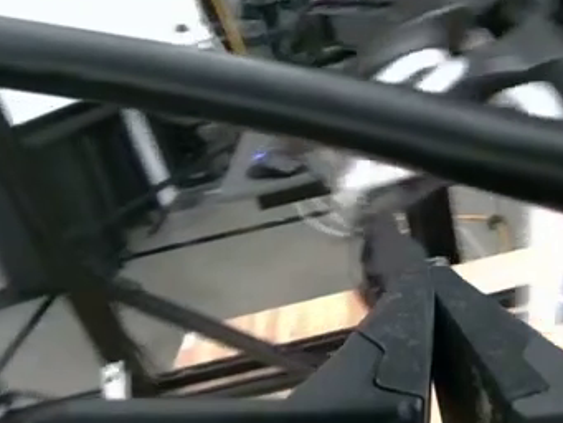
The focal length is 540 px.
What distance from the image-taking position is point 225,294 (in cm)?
247.9

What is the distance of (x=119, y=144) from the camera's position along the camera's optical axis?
3107 millimetres

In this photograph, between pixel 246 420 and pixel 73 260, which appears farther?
pixel 73 260

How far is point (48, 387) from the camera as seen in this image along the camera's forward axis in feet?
7.739

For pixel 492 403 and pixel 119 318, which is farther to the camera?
pixel 119 318

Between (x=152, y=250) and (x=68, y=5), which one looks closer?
(x=68, y=5)

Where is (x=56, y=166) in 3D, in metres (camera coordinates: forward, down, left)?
(2.744, -0.219, 1.041)

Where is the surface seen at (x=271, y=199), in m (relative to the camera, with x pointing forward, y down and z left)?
(1.029, -0.024, 0.014)

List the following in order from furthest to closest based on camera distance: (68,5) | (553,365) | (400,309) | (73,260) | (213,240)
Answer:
(213,240) > (68,5) > (73,260) > (400,309) > (553,365)

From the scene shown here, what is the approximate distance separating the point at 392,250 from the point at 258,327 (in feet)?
1.072

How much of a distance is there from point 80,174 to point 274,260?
1.075m

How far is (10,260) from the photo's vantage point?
3.240 m

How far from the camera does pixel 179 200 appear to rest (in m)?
3.512

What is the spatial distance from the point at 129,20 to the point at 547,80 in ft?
9.743

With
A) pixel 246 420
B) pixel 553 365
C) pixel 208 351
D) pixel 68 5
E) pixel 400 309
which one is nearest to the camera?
pixel 246 420

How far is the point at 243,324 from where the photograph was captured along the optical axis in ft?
2.940

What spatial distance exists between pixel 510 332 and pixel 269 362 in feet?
2.212

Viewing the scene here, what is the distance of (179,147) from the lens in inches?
140.13

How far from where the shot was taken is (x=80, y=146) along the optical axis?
2.871 metres

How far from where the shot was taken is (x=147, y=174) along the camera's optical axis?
3.297 meters

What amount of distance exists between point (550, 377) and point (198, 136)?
3754 millimetres

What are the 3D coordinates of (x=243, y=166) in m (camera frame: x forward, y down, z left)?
(1.139, -0.095, 0.073)
